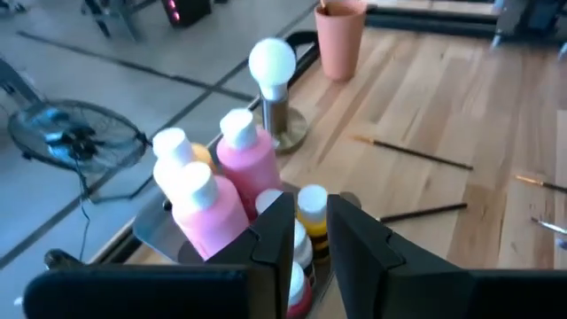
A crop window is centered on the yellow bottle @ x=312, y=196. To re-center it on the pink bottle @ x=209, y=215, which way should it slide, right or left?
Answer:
left
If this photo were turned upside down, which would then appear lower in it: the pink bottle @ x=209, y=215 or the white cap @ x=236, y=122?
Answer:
the white cap
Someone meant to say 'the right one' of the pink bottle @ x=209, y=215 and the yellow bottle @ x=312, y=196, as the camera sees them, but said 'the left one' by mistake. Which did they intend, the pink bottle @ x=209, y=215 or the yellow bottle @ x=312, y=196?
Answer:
the yellow bottle
